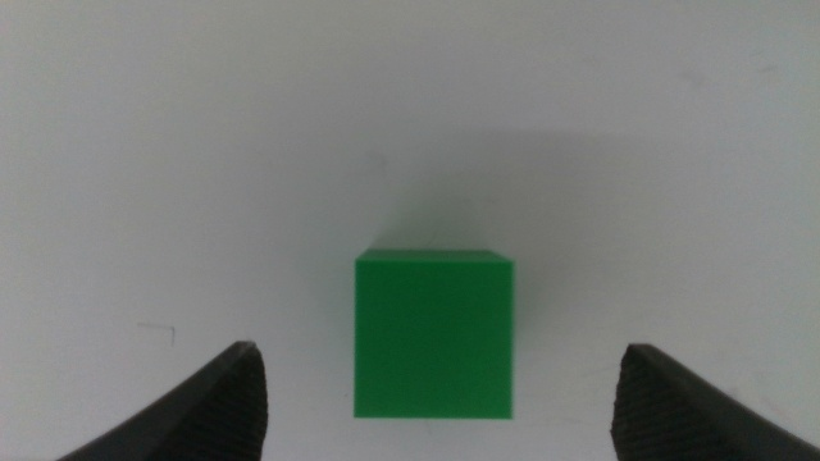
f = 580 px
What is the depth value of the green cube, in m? 0.181
